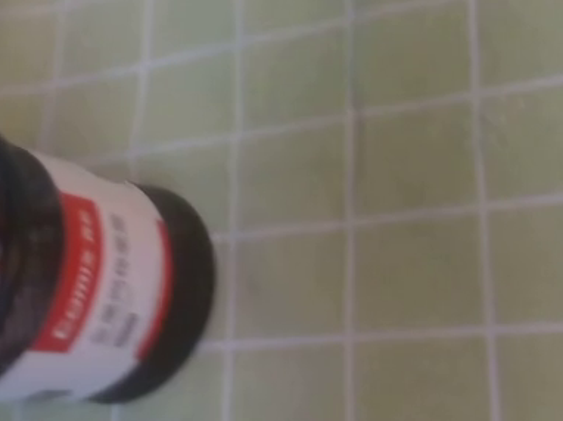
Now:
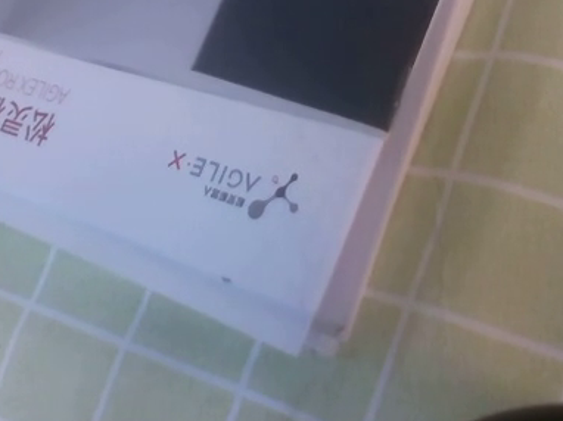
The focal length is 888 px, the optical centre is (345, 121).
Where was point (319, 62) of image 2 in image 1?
out of view
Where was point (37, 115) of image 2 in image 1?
out of view
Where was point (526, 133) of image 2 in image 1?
out of view
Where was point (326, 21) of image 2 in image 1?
out of view
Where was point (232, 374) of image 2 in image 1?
out of view
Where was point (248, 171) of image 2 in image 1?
out of view
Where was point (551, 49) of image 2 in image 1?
[3, 2]
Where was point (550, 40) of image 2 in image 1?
out of view
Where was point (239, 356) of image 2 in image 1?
out of view
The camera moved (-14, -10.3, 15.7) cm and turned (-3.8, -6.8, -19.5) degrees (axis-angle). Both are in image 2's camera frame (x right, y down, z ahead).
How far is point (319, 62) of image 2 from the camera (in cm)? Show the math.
Same point in image 1: out of view, so can't triangulate
Depth ≈ 26.7 cm
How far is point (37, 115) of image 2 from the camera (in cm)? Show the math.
Same point in image 1: out of view, so can't triangulate
Depth ≈ 31.4 cm
